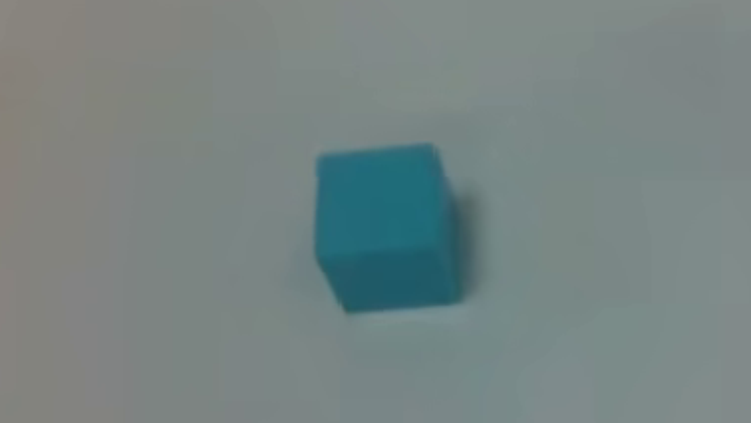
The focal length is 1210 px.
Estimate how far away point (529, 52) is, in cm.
46.0
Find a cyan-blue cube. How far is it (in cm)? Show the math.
Location: (384, 237)
Endpoints: (377, 150), (392, 308)
Size in pixels = √((392 - 377)² + (308 - 150)²) = 159 px
True size ≈ 5.2 cm
Depth = focal length · true size / size in pixels = 1210 · 5.2 / 159 = 39.6 cm
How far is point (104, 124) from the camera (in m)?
0.459
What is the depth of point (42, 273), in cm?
42.3
